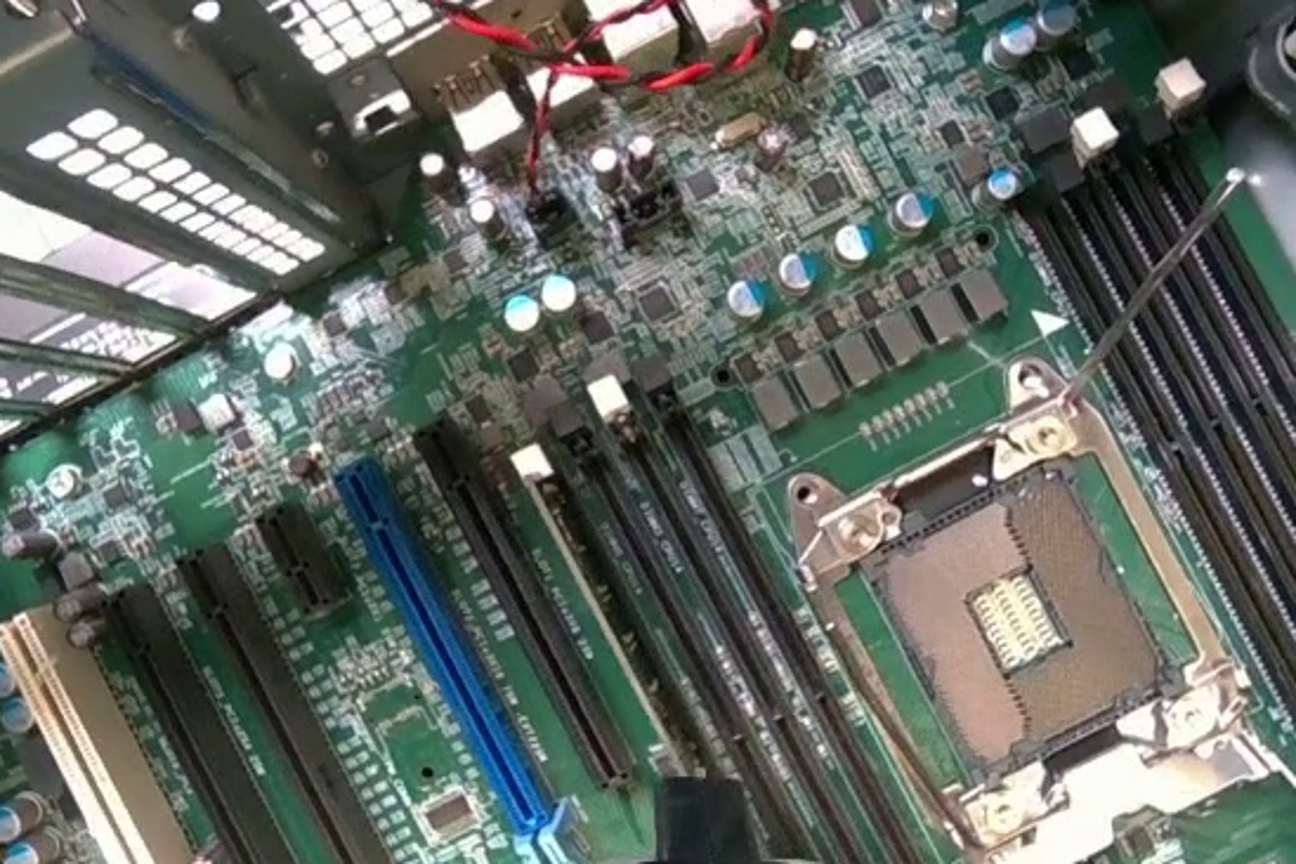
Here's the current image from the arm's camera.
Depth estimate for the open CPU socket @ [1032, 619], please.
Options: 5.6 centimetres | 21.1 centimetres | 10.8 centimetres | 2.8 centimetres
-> 21.1 centimetres
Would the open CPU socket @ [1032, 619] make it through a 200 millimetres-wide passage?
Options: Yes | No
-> Yes
